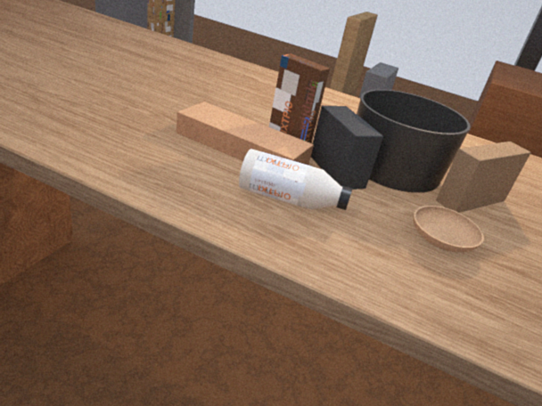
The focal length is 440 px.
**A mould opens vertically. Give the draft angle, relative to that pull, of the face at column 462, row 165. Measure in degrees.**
0

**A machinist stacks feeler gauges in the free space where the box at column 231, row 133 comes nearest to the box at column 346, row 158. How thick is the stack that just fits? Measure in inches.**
0.6

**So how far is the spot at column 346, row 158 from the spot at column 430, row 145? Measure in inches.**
4.8

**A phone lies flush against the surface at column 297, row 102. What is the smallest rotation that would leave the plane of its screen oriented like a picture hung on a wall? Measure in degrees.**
0

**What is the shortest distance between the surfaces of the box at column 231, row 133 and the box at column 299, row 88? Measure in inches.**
0.3

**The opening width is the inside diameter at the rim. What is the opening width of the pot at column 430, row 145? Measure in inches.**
6.5

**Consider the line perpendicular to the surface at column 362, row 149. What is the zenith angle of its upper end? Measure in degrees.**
90

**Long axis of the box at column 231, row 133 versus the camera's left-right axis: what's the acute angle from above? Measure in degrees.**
29

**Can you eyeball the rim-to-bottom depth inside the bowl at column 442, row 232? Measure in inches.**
0.7

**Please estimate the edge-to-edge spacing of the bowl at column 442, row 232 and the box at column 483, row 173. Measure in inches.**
1.4

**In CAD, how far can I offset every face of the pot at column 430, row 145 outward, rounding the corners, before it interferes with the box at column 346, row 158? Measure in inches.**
0.3

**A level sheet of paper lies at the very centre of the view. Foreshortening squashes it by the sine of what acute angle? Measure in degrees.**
32

